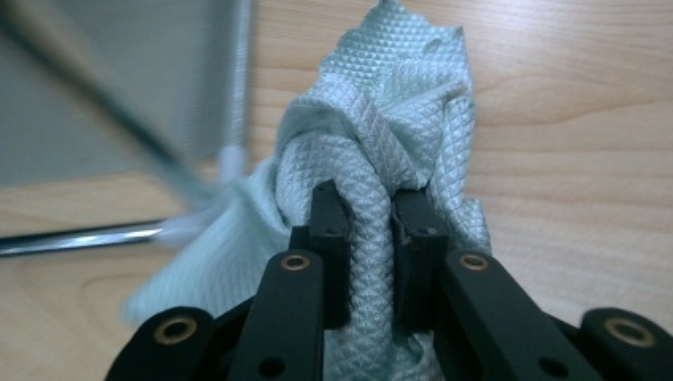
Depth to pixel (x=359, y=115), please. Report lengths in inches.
about 3.4 in
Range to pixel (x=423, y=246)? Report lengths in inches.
about 2.9 in
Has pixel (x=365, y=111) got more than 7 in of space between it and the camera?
no
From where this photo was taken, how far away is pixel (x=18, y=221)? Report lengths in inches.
about 5.4 in
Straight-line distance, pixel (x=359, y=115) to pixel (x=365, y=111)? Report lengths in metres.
about 0.002 m
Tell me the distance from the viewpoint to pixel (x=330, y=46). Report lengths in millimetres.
about 158 mm
